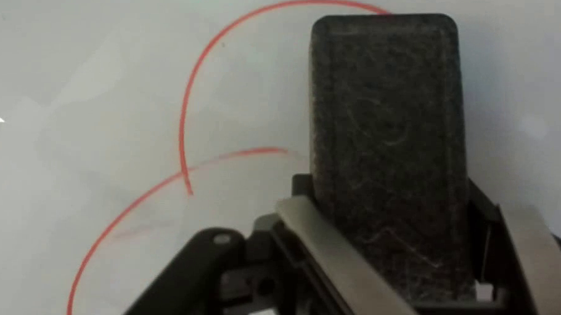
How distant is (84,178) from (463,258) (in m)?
0.171

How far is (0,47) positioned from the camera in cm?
24.6

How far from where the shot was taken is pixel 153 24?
226mm

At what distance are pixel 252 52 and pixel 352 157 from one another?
0.302 feet

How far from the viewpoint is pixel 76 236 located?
0.214 meters

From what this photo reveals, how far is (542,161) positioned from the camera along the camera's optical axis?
168 mm

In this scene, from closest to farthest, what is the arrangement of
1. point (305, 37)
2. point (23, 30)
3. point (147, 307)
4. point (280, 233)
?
point (147, 307) → point (280, 233) → point (305, 37) → point (23, 30)

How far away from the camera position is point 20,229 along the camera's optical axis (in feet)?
0.730

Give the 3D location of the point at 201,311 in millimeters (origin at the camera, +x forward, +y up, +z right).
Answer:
(94, -31, -16)

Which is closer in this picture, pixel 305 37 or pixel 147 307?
pixel 147 307

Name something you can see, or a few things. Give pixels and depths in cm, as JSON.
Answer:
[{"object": "eraser", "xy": [389, 111], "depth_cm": 13.8}]

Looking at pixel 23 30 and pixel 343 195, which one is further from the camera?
pixel 23 30

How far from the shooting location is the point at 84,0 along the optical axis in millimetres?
239

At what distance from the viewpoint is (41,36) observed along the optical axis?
241 millimetres

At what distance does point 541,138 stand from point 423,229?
0.072m

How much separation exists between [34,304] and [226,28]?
154 millimetres

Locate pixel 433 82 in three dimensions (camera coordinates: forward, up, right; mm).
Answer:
(138, 24, 48)

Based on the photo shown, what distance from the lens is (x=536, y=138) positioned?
0.170 meters
